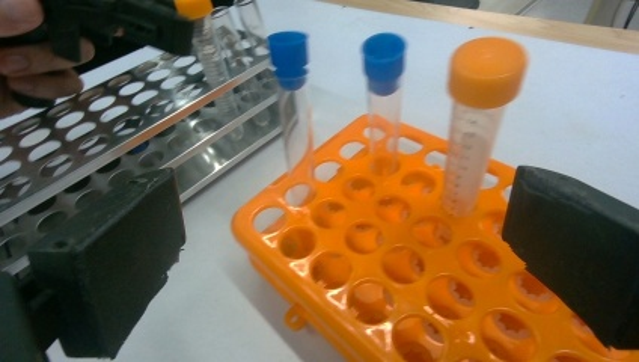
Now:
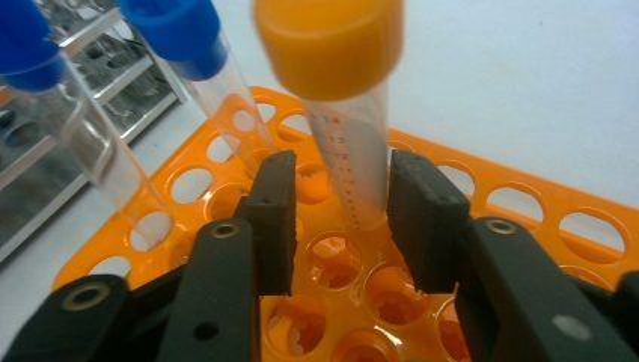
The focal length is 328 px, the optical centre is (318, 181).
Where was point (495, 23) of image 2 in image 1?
[576, 92]
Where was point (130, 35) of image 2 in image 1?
hidden
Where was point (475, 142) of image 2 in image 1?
hidden
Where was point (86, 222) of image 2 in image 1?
[226, 194]
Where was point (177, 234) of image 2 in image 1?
[317, 200]
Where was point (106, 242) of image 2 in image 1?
[267, 198]
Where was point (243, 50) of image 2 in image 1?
[353, 88]
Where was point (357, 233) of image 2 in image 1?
[450, 219]
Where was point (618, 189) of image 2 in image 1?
out of view
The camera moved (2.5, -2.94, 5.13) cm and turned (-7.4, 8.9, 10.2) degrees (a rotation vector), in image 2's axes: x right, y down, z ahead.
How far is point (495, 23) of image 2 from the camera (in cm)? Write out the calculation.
Same point in image 1: (576, 92)
Lens distortion: small
Corrected for the turn = (576, 92) rotated by (7.4, -8.9, -10.2) degrees = (491, 18)
Parallax in y = 18 − 23 = -5 px, too small to triangulate
Estimated depth ≈ 24.2 cm
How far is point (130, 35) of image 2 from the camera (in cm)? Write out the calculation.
Same point in image 1: hidden, so can't triangulate
Estimated depth ≈ 20.1 cm
